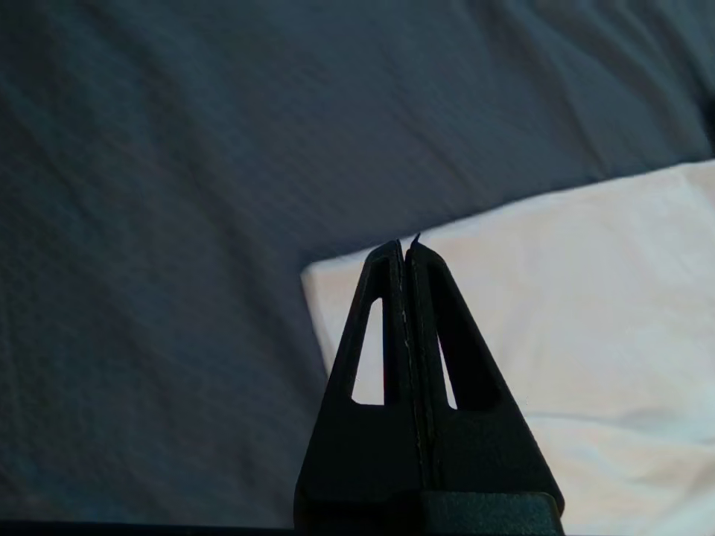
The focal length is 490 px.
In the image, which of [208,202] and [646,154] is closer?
[208,202]

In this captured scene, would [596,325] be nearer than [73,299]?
No

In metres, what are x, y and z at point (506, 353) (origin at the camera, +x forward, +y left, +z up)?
(0.288, -0.088, -0.051)

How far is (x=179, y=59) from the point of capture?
0.204m

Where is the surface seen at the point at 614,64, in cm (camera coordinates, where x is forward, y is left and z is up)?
(32.9, -17.6, 13.9)

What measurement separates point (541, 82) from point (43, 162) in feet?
0.892

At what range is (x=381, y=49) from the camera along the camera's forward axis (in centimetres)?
24.8

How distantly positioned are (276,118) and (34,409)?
6.26 inches

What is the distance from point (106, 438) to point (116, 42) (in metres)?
0.162

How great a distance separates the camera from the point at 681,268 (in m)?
0.364

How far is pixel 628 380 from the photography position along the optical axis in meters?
0.342

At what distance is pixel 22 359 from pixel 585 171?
324 mm

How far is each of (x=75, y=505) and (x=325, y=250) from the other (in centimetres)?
15.1

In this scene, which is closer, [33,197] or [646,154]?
[33,197]

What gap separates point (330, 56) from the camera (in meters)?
0.234

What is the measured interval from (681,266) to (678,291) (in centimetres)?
1.9

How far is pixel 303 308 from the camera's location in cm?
22.8

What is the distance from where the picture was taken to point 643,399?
351 mm

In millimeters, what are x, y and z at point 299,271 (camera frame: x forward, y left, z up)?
(227, 27, -2)

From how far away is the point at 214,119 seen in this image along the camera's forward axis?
0.687 feet

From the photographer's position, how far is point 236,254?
214 mm
